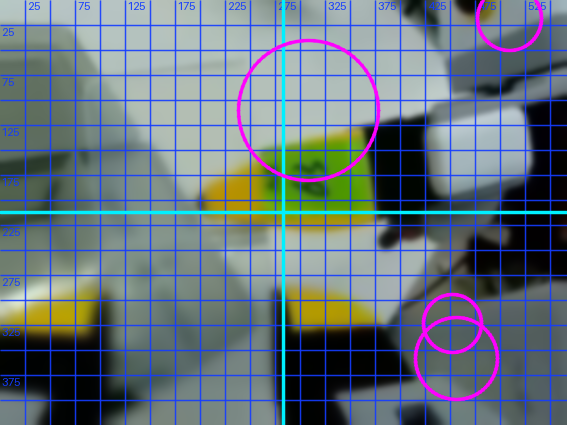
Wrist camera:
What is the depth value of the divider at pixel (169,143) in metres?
Around 0.122 m.
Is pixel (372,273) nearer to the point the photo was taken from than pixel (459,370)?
Nope.
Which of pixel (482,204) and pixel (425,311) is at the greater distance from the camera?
I think pixel (425,311).
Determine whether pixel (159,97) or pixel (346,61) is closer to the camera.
Pixel (159,97) is nearer.
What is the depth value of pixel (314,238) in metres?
Around 0.346 m.
